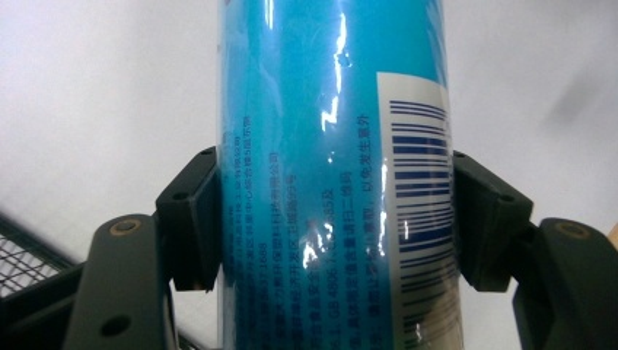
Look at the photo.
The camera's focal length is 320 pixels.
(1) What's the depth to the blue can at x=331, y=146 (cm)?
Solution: Close to 6.9 cm.
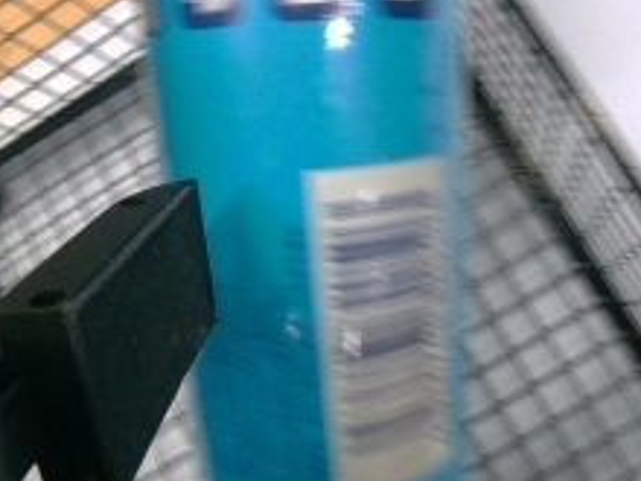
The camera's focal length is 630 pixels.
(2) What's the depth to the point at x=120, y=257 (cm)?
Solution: Close to 8.1 cm.
